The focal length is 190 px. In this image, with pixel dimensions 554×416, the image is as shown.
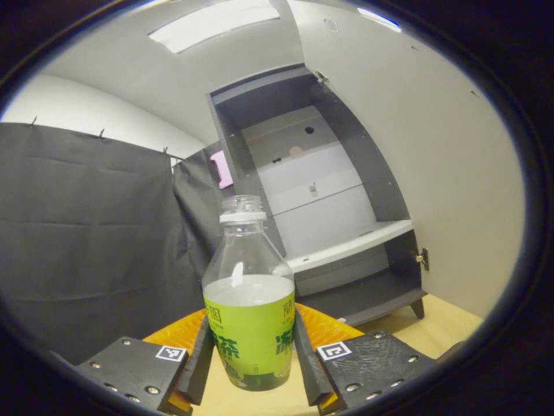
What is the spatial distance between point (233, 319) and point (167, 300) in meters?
1.012

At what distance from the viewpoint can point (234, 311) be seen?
0.088 metres

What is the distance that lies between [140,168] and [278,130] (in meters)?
0.992

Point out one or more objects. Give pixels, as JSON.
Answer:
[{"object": "bright light panel", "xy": [213, 23]}]

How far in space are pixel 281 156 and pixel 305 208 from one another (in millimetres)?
255

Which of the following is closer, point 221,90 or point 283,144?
point 221,90

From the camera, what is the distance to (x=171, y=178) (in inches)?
49.84

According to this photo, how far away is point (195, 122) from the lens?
89.89 inches

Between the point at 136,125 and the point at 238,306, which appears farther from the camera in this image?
the point at 136,125

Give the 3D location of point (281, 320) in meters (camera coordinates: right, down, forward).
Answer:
(0.006, 0.079, 0.095)

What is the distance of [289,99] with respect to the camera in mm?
621

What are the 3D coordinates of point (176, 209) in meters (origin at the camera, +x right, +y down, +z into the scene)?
(-0.710, 0.010, 1.176)

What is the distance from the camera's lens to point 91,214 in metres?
0.571

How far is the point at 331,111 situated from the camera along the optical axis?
0.579m

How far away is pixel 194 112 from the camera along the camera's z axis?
2083 millimetres

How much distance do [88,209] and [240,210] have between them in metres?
1.016

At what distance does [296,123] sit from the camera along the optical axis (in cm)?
73.6

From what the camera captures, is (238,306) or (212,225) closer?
(238,306)
